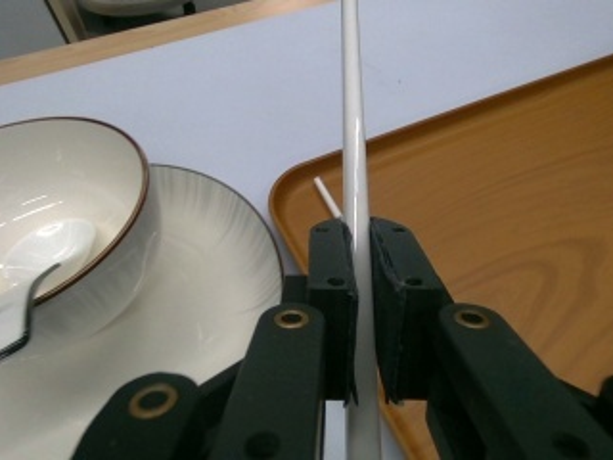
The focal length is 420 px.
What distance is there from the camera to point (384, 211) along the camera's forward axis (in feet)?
0.808

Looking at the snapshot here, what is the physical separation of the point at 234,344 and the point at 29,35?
4.363 ft

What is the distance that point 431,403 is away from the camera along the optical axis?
75mm

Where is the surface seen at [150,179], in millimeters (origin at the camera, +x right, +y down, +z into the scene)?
(-65, -21, 175)

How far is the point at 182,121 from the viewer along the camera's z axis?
31.3 centimetres

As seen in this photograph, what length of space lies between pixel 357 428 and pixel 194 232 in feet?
0.565

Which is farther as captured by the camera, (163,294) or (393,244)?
(163,294)

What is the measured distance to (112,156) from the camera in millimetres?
200

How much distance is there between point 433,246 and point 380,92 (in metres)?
0.152

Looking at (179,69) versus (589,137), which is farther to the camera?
(179,69)

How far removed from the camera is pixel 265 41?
386 millimetres

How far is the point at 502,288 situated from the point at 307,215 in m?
0.113

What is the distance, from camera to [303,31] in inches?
15.49

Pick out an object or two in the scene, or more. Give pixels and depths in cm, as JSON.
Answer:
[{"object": "thin white chopstick", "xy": [353, 163], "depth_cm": 12.1}]

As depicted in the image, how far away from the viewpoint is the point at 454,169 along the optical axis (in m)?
0.266

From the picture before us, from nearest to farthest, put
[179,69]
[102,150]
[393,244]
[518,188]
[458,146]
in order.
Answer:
[393,244] → [102,150] → [518,188] → [458,146] → [179,69]

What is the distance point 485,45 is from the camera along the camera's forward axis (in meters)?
0.366

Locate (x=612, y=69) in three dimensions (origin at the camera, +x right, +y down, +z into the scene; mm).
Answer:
(248, -130, 331)
